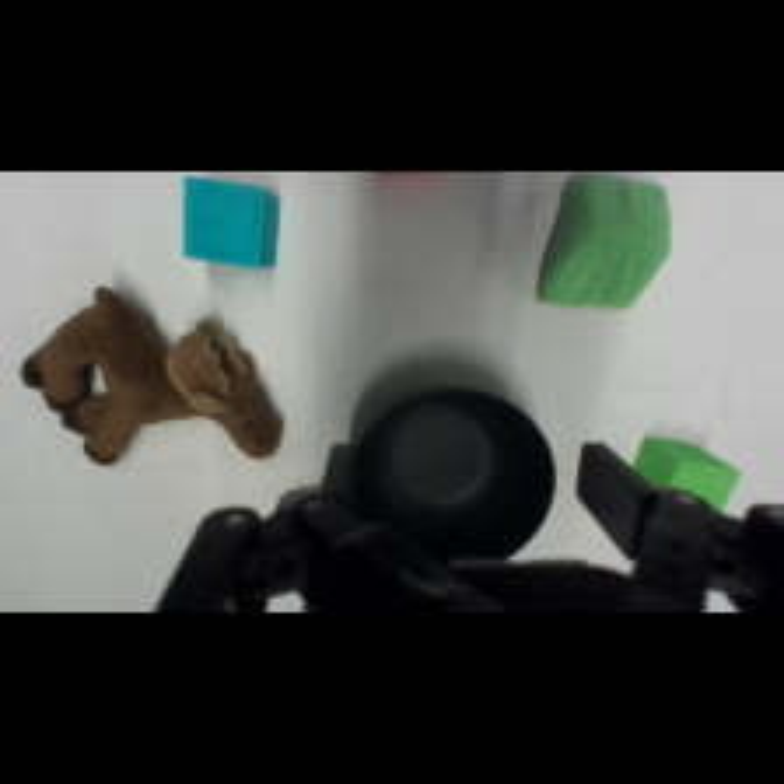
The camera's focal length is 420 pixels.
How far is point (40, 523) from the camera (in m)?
0.43
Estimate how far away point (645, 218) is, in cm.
32.0
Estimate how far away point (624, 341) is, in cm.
38.4
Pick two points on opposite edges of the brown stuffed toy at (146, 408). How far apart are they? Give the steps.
Actual size ≈ 16.6 cm
Opposite edges: (95, 458), (227, 332)
Size in the image = √((227 - 95)² + (458 - 332)²) = 182 px
